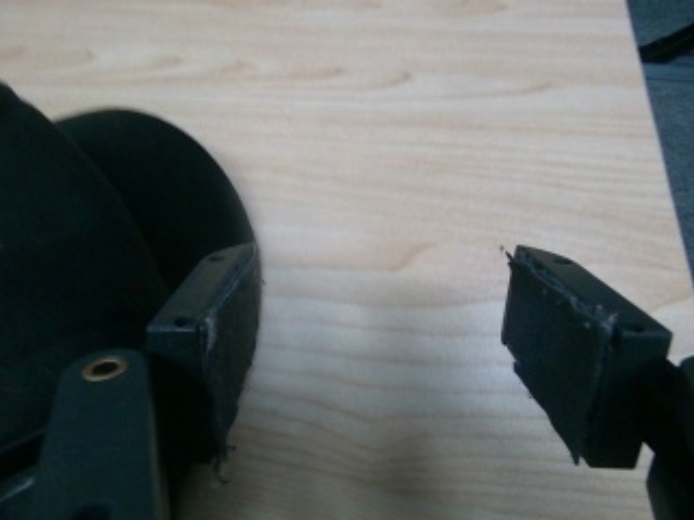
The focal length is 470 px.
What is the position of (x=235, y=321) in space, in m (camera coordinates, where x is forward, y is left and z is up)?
(0.086, 0.020, -0.011)

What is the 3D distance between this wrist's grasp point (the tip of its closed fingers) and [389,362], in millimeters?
54

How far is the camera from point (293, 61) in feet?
0.783

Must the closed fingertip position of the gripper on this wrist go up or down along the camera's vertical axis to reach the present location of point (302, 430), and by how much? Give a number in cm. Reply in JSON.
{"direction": "down", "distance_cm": 4.7}

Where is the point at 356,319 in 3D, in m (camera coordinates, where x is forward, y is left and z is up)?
(0.166, -0.003, -0.021)

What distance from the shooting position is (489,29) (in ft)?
0.808

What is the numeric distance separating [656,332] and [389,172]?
0.141 metres

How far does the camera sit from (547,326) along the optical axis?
86 mm

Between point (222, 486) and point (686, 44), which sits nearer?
point (222, 486)

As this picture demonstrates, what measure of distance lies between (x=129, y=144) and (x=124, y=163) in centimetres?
1.1

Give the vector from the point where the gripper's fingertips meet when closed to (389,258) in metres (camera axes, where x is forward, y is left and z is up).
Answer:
(0.065, -0.010, 0.007)

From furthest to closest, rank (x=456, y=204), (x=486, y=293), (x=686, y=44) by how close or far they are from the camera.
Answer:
(x=686, y=44)
(x=456, y=204)
(x=486, y=293)

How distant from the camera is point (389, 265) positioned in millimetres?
176

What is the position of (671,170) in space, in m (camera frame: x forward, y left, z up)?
(0.995, -0.677, 0.188)

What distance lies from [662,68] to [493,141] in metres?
1.247

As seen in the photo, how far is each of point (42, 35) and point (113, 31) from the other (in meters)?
0.041

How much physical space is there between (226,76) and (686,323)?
0.727ft

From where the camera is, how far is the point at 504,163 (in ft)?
0.655

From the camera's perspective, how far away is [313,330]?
0.538 ft

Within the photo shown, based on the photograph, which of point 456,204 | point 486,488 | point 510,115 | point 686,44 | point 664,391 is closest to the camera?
point 664,391

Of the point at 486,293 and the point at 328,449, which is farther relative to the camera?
the point at 486,293

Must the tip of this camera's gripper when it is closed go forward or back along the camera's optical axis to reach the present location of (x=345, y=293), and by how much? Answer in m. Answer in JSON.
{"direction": "forward", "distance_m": 0.059}

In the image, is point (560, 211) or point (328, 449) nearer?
point (328, 449)

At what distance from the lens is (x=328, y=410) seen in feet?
0.494

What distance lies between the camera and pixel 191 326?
0.229ft

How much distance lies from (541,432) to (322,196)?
116 millimetres

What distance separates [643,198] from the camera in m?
0.188
